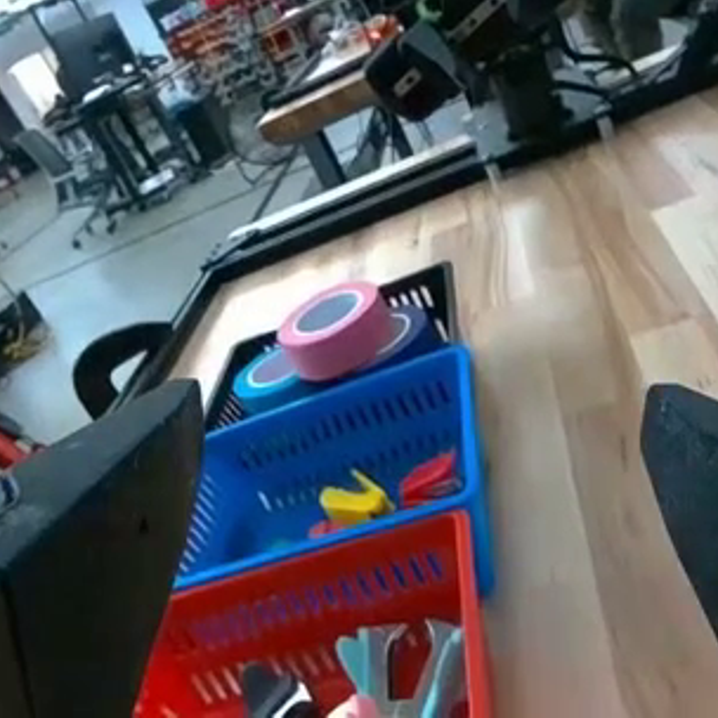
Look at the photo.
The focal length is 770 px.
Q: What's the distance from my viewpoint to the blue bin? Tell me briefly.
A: I'd estimate 39.2 cm.
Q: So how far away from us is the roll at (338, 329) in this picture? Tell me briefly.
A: That's 40.3 cm.
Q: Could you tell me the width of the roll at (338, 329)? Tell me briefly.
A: Somewhere near 6.0 cm.
